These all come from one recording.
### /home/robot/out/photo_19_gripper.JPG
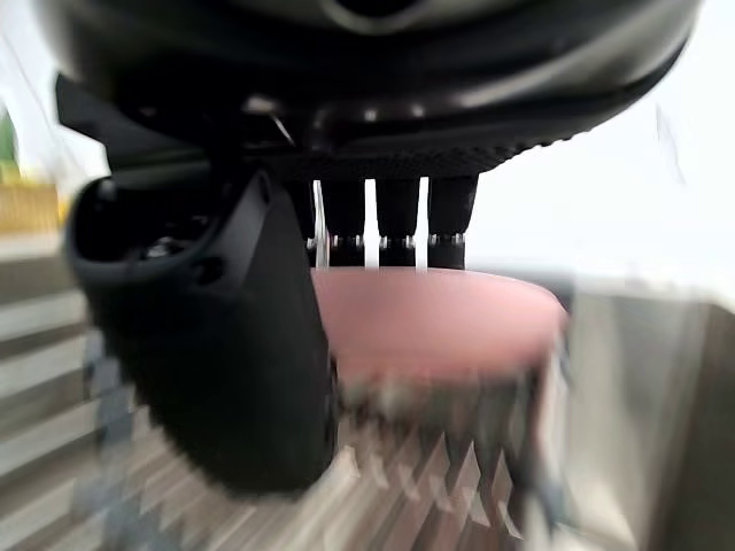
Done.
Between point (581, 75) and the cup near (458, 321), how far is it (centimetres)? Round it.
5
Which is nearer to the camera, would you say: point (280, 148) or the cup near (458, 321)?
point (280, 148)
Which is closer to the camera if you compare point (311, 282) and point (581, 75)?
point (581, 75)
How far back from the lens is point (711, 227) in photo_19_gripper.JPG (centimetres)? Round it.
29
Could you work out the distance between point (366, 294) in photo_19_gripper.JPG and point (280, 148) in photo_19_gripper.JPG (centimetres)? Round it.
4
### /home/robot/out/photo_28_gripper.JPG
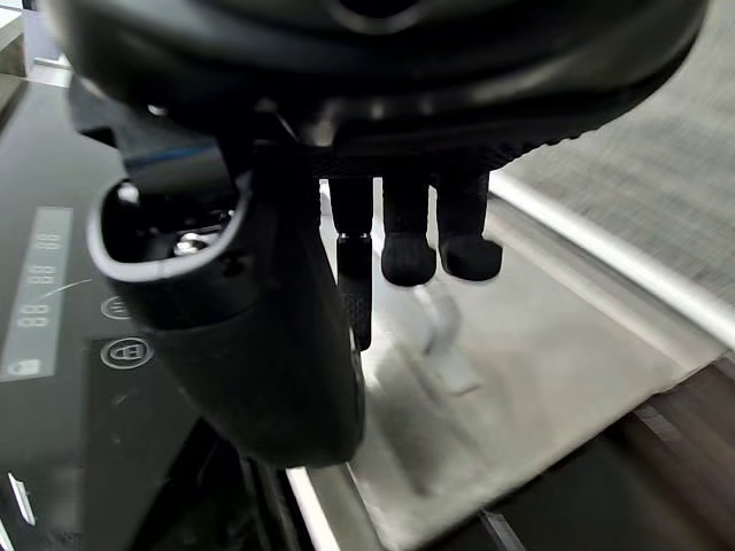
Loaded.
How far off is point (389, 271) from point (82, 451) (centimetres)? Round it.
13
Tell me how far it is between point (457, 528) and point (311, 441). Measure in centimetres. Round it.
9
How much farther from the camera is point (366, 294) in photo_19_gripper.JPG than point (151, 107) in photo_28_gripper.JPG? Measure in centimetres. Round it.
4
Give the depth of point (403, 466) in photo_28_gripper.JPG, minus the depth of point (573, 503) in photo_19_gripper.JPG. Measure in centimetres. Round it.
-8
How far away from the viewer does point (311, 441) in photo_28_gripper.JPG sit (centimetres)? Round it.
7
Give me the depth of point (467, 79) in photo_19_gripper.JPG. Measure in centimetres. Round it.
5
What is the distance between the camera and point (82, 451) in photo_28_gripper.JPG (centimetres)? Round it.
12
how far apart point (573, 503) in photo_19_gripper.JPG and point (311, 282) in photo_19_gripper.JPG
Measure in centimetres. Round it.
25
